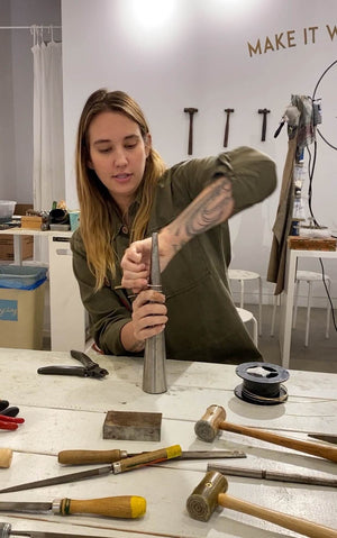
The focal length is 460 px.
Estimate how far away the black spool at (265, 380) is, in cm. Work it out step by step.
Edges: (234, 390), (287, 390)
True span ~ 12.5 cm
Span in the image = 287 - 234 = 53 px
Distance = focal length * true span / span in the image = 460 * 12.5 / 53 = 108.5 cm
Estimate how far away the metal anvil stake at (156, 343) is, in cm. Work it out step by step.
Edges: (155, 233), (155, 394)
True span ~ 39.5 cm
Span in the image = 394 - 233 = 161 px
Distance = focal length * true span / span in the image = 460 * 39.5 / 161 = 112.9 cm
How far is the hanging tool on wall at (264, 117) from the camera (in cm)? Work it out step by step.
Edges: (263, 108), (263, 142)
True span ~ 31.2 cm
Span in the image = 142 - 108 = 34 px
Distance = focal length * true span / span in the image = 460 * 31.2 / 34 = 422.1 cm
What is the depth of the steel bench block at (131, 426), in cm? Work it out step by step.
Edges: (102, 425), (161, 427)
True span ~ 11.8 cm
Span in the image = sqrt((161 - 102)**2 + (427 - 425)**2) = 59 px
Distance = focal length * true span / span in the image = 460 * 11.8 / 59 = 92.0 cm
